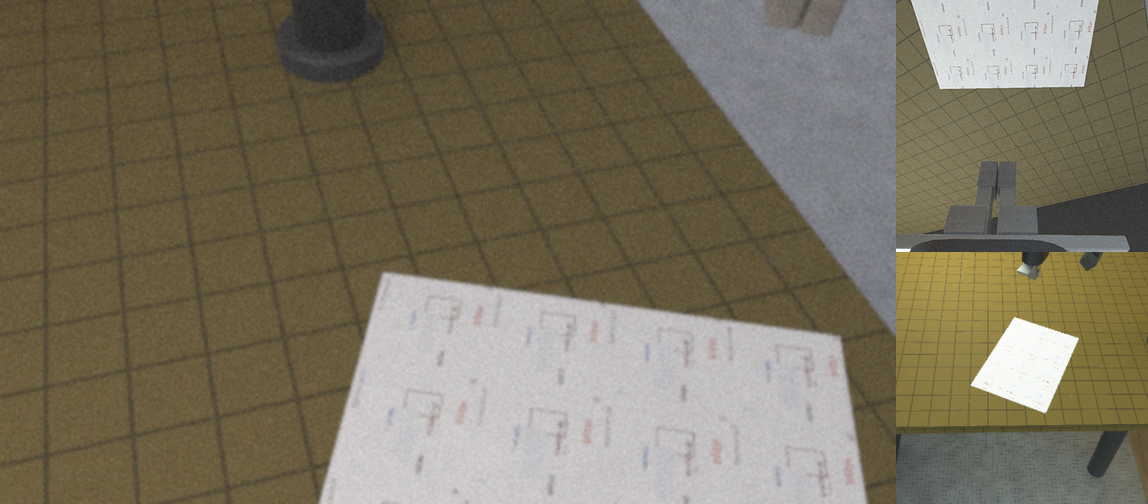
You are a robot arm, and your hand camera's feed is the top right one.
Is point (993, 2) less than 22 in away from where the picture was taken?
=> Yes.
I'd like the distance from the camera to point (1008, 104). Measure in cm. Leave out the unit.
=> 44.7
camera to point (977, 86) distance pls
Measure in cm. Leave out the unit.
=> 42.2
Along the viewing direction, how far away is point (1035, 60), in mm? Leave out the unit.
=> 383
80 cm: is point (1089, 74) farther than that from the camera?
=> No.
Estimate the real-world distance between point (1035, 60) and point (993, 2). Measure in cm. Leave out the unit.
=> 11.7
